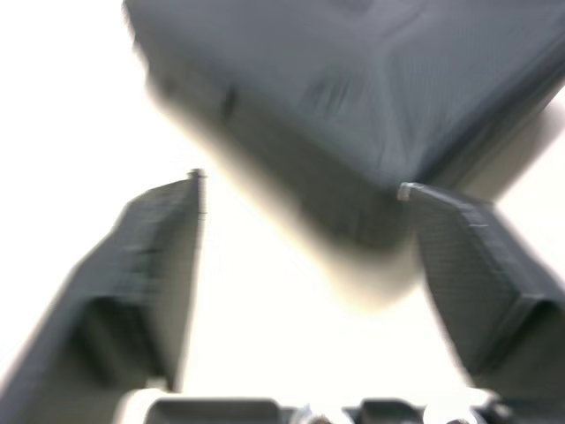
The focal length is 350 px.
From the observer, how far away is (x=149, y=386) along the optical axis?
0.07 metres

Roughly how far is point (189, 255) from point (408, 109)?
0.314 feet

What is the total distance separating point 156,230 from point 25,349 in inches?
1.07

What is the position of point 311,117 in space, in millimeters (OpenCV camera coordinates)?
(10, -36, 133)

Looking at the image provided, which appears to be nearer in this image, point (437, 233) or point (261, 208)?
point (437, 233)

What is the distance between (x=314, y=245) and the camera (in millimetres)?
151

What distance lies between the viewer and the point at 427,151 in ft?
0.38

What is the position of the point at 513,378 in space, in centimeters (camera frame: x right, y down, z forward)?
(4.2, 3.0, 6.3)

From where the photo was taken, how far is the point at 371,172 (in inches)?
4.49

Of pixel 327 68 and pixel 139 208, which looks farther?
pixel 327 68

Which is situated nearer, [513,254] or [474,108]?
[513,254]

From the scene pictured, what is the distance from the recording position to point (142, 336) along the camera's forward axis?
2.35 inches

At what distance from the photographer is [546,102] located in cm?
15.9

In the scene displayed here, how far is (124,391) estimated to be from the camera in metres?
0.07

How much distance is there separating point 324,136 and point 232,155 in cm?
7.5

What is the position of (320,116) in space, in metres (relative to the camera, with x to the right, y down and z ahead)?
(0.014, -0.037, 0.132)

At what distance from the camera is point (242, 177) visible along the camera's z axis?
7.04 inches

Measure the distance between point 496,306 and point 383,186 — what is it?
5.7cm

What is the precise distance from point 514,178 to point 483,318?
12.2 cm

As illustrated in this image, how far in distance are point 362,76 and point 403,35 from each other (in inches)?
1.25

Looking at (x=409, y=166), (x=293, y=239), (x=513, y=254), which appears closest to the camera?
(x=513, y=254)

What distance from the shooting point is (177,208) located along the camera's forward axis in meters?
0.07

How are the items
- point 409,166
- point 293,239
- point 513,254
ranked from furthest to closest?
point 293,239 → point 409,166 → point 513,254
